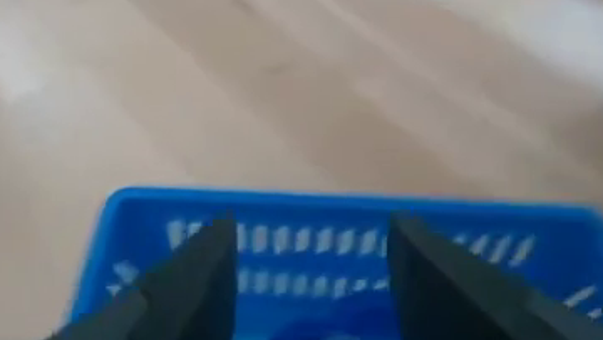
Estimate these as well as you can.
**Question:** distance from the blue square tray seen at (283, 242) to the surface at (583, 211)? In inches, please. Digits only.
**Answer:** 3.5

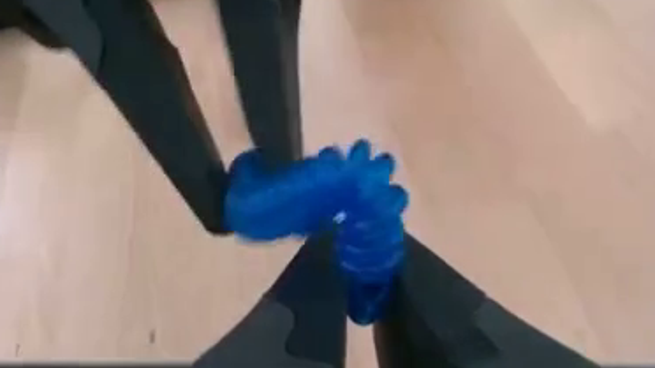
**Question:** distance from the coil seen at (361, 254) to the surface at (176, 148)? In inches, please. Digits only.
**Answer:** 1.8

